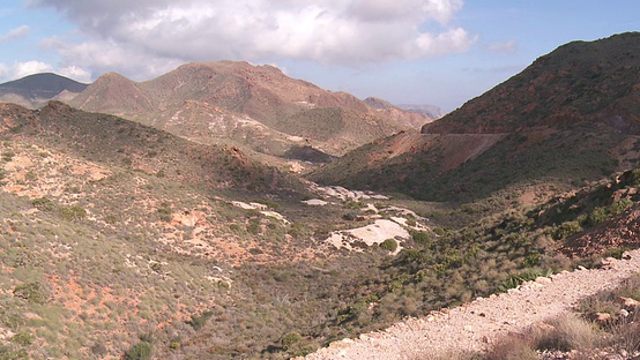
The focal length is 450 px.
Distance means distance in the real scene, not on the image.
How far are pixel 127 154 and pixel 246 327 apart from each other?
3416 cm

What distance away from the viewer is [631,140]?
46660 mm

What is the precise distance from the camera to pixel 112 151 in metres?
48.2

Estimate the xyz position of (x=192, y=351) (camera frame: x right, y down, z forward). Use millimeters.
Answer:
(-4998, 6727, 17633)

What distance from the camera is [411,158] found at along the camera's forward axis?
72.2m

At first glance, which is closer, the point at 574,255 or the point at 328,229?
the point at 574,255

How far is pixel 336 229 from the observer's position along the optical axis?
37.5 m

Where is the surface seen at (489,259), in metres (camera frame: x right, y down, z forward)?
(6.15, 2.88, 16.28)

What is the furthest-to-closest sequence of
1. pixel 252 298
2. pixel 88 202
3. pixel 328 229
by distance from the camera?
pixel 328 229, pixel 88 202, pixel 252 298

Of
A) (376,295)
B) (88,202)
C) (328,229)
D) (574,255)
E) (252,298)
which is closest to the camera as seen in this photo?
(574,255)

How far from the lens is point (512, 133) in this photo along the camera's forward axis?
205 ft

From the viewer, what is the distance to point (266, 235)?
1311 inches

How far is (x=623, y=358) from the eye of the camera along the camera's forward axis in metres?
5.60

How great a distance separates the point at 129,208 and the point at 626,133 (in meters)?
50.4

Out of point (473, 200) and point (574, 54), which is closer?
point (473, 200)

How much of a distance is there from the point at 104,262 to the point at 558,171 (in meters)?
42.4

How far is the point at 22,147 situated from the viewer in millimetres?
34772

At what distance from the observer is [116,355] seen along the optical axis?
634 inches

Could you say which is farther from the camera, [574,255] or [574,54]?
[574,54]

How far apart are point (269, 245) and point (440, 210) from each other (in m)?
24.1

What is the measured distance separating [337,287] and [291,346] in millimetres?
10819

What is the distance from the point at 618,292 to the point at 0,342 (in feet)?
54.3

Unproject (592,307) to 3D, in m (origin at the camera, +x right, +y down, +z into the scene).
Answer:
(5.51, 2.59, 9.03)
